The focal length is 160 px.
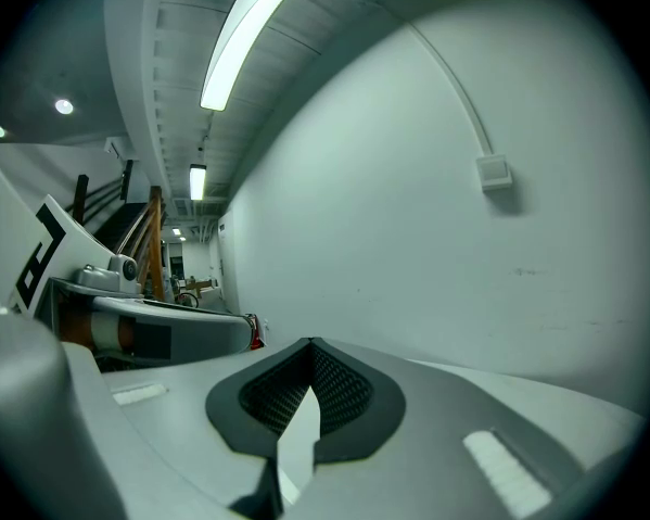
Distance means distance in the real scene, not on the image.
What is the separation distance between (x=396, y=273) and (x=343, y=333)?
1.378ft

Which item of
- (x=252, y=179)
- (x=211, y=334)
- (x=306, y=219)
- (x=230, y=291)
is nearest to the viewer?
(x=211, y=334)

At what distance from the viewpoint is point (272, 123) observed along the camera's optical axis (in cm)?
119.6

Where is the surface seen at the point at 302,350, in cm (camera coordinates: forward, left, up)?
(9.3, 1.4, -5.6)

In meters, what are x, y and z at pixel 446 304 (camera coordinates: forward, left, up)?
(0.440, -0.377, -0.137)

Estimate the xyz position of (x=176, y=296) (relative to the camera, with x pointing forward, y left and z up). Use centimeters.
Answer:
(258.7, 304.9, -77.2)

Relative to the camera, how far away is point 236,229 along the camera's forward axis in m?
2.190

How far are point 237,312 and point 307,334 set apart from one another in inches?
85.22

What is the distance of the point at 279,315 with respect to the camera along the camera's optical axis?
51.46 inches

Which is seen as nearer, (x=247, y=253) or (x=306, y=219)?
(x=306, y=219)

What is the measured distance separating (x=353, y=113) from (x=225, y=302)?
4.043 metres

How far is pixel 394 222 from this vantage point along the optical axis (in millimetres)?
553

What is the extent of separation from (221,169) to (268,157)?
1.415m

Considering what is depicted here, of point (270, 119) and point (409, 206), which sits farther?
point (270, 119)

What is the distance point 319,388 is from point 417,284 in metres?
0.523

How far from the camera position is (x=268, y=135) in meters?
1.265

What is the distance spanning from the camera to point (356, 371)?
0.070 meters

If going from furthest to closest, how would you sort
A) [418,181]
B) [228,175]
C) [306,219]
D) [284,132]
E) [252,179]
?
[228,175]
[252,179]
[284,132]
[306,219]
[418,181]

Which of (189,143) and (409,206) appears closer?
(409,206)

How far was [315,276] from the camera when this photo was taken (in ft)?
2.989

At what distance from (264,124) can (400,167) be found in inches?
64.15

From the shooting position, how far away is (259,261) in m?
1.527

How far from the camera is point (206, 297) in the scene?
381.7 centimetres
